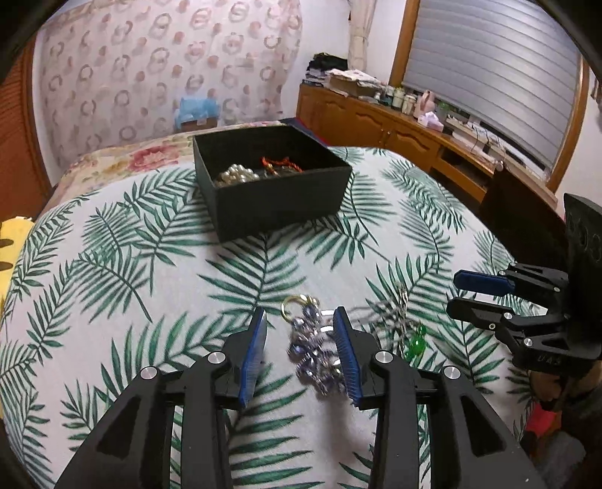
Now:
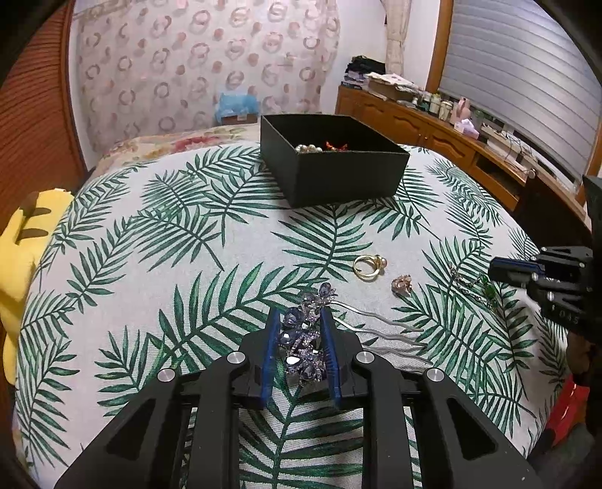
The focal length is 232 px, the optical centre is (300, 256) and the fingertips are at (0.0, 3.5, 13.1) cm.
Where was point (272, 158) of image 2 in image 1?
[202, 184]
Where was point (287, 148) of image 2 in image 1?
[208, 179]
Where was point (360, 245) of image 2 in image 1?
[291, 282]
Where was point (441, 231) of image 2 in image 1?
[391, 249]
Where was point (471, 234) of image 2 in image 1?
[428, 247]
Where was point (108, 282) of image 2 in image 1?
[58, 334]
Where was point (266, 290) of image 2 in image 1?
[191, 342]
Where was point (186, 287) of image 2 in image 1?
[120, 341]
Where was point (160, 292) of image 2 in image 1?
[100, 346]
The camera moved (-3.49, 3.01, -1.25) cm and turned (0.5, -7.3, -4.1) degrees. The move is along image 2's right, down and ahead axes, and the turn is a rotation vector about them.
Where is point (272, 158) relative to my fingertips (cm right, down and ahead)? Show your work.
Match in image 1: (202, 184)
Lens distortion: too large to triangulate
Depth ≈ 23.3 cm
Right of the camera ≈ -3.1 cm
Down from the camera ≈ -10.6 cm
From the fingertips = (right, down, depth) - fingertips = (-3.1, -10.6, 23.3) - (0.0, 3.5, 13.1) = (-3.1, -14.1, 10.2) cm
Between the fingers? no
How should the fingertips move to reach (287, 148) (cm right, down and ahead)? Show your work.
Match in image 1: (208, 179)
Lens distortion: too large to triangulate
Depth ≈ 18.3 cm
Right of the camera ≈ -1.1 cm
Down from the camera ≈ -9.3 cm
From the fingertips = (right, down, depth) - fingertips = (-1.1, -9.3, 18.3) - (0.0, 3.5, 13.1) = (-1.1, -12.8, 5.2) cm
Between the fingers? no
